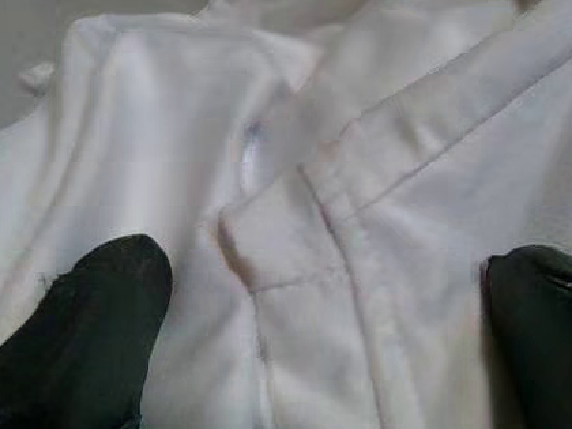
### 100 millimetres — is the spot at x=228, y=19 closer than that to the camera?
Nope

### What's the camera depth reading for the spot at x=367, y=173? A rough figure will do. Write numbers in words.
One hundred two millimetres

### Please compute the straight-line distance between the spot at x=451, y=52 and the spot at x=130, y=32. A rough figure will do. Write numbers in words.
Ninety millimetres

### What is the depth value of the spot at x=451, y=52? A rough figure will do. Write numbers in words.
One hundred thirty-three millimetres

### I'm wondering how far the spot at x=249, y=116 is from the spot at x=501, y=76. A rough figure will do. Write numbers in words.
Fifty-eight millimetres

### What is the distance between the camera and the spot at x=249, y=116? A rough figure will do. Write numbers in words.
One hundred thirty-five millimetres

